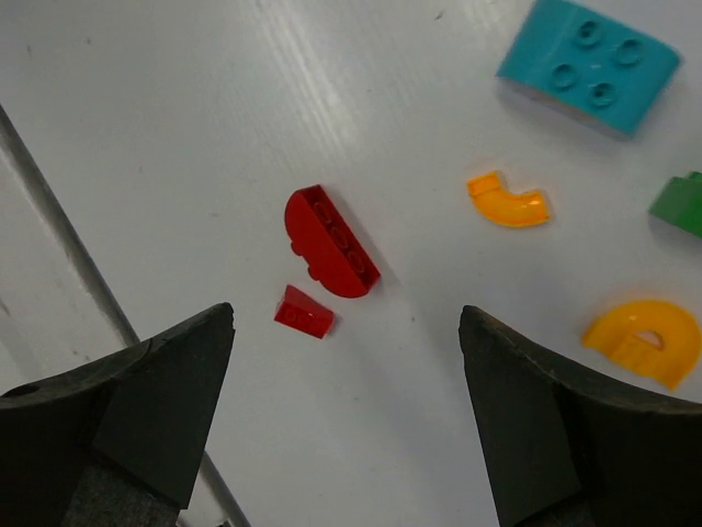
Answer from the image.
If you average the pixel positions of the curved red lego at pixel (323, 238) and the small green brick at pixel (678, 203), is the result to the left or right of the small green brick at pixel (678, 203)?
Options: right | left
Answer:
left
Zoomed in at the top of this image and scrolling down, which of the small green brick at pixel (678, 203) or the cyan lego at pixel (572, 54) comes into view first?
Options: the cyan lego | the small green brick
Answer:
the cyan lego
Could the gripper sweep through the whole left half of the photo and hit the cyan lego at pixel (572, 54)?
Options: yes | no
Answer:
no
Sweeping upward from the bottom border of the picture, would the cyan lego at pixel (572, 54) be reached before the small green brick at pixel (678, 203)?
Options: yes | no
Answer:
no
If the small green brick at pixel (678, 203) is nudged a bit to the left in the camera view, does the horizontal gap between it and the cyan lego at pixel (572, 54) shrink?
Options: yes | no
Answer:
yes
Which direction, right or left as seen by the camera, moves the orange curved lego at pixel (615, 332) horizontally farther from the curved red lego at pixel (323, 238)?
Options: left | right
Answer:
right
